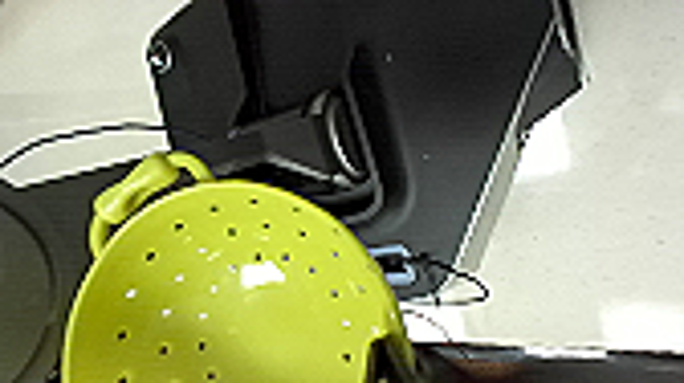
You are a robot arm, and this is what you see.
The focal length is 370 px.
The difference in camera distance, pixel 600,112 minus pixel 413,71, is eighteen centimetres.
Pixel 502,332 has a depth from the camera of seventy-eight centimetres.
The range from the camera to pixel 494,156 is forty-one centimetres.
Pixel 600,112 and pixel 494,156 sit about thirty-five centimetres from each other.
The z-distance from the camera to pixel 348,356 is fifteen centimetres.
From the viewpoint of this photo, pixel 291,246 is fifteen centimetres away.
